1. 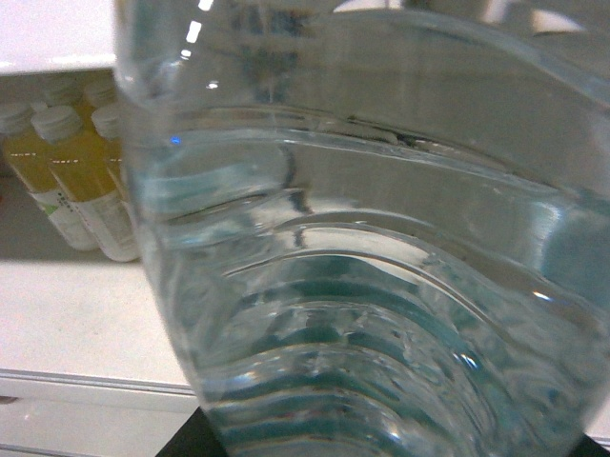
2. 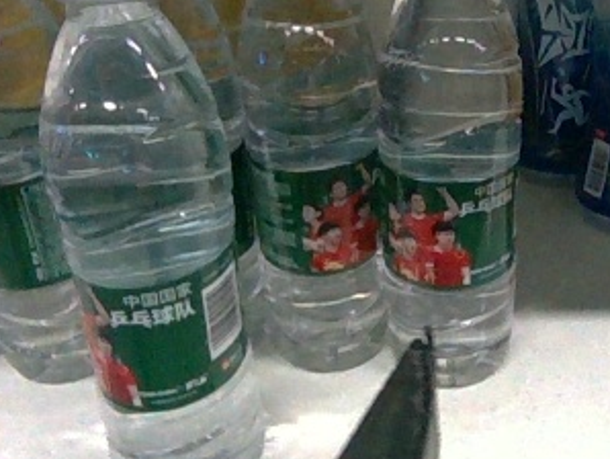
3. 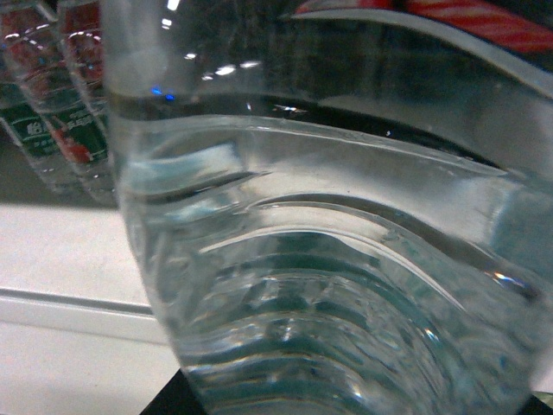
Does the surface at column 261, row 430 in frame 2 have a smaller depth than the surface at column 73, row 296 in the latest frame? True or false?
false
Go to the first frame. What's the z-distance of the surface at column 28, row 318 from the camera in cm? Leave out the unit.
41.0
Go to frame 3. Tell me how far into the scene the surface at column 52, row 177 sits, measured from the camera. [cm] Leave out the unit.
37.1
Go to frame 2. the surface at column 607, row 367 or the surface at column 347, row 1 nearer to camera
surface at column 347, row 1
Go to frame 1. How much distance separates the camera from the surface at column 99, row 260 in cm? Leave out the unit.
46.3
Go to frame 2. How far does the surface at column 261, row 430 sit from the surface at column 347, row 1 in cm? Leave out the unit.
18.1
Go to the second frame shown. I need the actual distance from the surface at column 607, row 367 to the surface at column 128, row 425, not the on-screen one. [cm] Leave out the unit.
22.2
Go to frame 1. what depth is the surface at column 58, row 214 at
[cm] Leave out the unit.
42.3
